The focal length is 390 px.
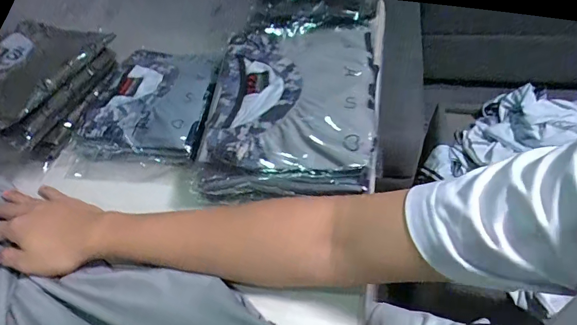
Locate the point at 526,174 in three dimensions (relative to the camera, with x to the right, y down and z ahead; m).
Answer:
(0.155, 0.008, 0.253)

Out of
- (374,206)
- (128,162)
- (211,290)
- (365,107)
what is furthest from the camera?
(128,162)

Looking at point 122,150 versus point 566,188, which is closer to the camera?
point 566,188

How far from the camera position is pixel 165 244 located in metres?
0.380

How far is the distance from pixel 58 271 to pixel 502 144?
3.185 feet

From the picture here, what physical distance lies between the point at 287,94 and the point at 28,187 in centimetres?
37.4

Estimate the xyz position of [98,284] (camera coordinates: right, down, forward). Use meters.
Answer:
(-0.194, 0.124, 0.396)

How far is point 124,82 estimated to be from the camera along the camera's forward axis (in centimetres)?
56.1

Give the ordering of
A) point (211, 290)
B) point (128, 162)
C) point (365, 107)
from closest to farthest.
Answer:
point (211, 290), point (365, 107), point (128, 162)

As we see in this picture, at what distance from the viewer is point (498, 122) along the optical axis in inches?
42.23

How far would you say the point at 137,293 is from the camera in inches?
14.86

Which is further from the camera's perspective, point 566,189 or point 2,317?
point 2,317

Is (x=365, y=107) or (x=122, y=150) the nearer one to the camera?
(x=365, y=107)

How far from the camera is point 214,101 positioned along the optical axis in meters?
0.485

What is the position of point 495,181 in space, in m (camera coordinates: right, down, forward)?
(0.143, 0.013, 0.268)

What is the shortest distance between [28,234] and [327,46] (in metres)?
0.405

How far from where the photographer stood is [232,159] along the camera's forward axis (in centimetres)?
41.8

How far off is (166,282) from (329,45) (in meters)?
0.345

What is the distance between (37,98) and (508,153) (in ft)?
3.306

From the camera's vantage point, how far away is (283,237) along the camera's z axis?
0.349 metres

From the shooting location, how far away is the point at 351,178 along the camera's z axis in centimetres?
39.9

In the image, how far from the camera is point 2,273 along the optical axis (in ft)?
1.373

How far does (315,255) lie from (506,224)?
15.1 cm
